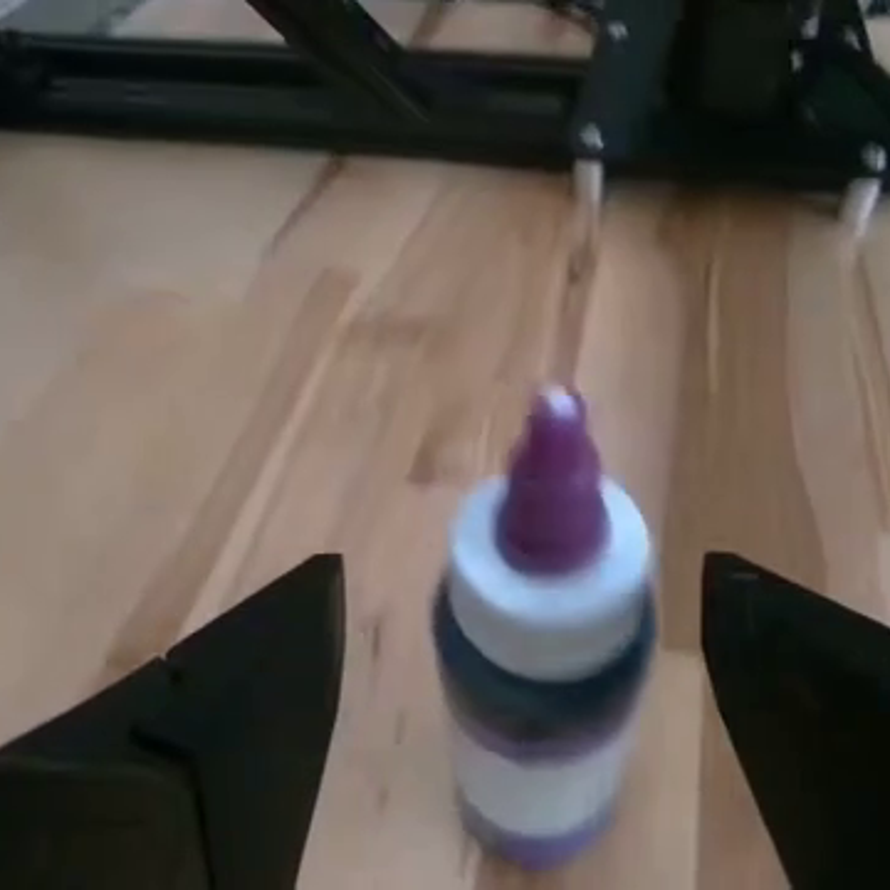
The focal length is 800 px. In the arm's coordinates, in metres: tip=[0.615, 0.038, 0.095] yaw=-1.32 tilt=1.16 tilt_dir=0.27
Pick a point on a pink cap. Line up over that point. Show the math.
Pink cap: at (555, 510)
Where the gripper would land: (532, 582)
Offset right in the picture: about 0.002 m
Offset up in the picture: about 0.000 m
Picture right, in the arm's axes = (cos(yaw), sin(yaw)) = (cos(-1.32), sin(-1.32)) = (0.248, -0.969)
Picture up, in the arm's axes = (-sin(yaw), cos(yaw)) = (0.969, 0.248)
Move = offset right * picture right + offset up * picture up = 0.002 * (0.248, -0.969) + 0.000 * (0.969, 0.248) = (0.000, -0.002) m
Goal = tip + move = (0.615, 0.038) + (0.000, -0.002) = (0.615, 0.036) m
Length of the move = sqrt(0.000^2 + (-0.002)^2) = 0.002 m
Already lined up (within 0.02 m)? 0.002 < 0.02, so yes
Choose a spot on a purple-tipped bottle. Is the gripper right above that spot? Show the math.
Purple-tipped bottle: at (545, 614)
Where the gripper would land: (532, 582)
Offset right in the picture: about 0.001 m
Offset up in the picture: about -0.007 m
Picture right, in the arm's axes = (cos(yaw), sin(yaw)) = (cos(-1.32), sin(-1.32)) = (0.248, -0.969)
Picture up, in the arm's axes = (-sin(yaw), cos(yaw)) = (0.969, 0.248)
Move = offset right * picture right + offset up * picture up = 0.001 * (0.248, -0.969) + (-0.007) * (0.969, 0.248) = (-0.007, -0.003) m
Goal = tip + move = (0.615, 0.038) + (-0.007, -0.003) = (0.608, 0.035) m
Length of the move = sqrt((-0.007)^2 + (-0.003)^2) = 0.008 m
Lined up (within 0.02 m)? 0.008 < 0.02, so yes
